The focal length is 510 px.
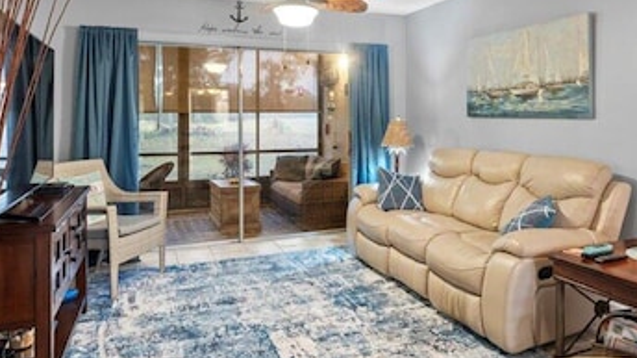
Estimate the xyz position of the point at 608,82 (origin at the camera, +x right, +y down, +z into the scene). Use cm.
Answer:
(195, -64, 318)

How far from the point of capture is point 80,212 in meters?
3.55

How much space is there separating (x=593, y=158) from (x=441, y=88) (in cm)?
206

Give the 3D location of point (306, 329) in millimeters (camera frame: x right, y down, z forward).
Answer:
(-49, 901, 3308)

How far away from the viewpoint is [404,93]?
5878 mm

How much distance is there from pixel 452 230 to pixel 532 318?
3.19 ft

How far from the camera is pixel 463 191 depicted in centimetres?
414

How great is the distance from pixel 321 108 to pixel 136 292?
2795 mm

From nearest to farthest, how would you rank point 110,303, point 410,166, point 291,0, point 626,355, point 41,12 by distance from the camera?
point 626,355, point 291,0, point 110,303, point 41,12, point 410,166

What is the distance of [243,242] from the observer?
18.3 feet

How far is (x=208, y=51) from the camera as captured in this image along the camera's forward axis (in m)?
5.39

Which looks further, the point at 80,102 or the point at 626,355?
the point at 80,102

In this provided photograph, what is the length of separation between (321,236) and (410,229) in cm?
204

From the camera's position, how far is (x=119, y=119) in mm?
5018

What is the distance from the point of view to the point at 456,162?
443 cm

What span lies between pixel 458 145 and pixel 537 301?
93.2 inches

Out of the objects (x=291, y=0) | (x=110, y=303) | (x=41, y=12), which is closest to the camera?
(x=291, y=0)

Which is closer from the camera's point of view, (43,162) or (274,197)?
(43,162)

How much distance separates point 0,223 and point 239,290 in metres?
1.93

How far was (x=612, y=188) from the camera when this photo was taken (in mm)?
3045

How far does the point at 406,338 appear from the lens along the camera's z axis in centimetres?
310

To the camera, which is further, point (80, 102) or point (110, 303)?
point (80, 102)

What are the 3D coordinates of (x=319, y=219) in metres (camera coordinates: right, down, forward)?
(0.04, 0.44, 5.92)
